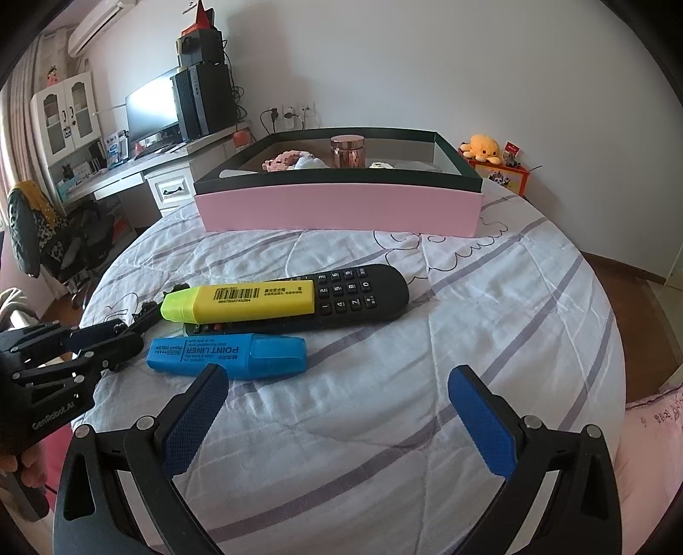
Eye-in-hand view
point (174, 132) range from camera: 1.114 m.
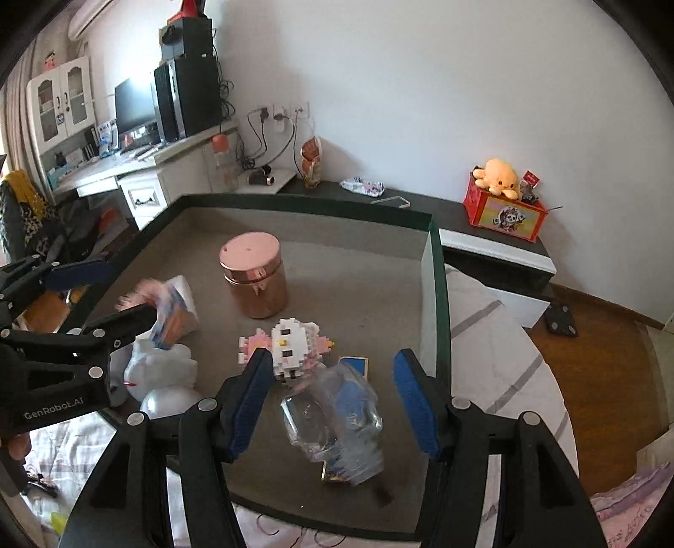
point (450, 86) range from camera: 0.693 m.
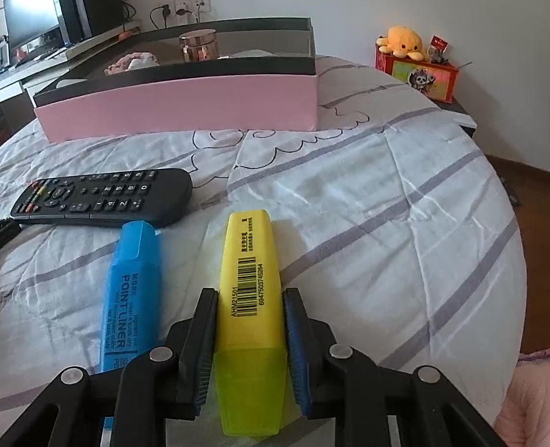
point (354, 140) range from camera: 0.204 m.
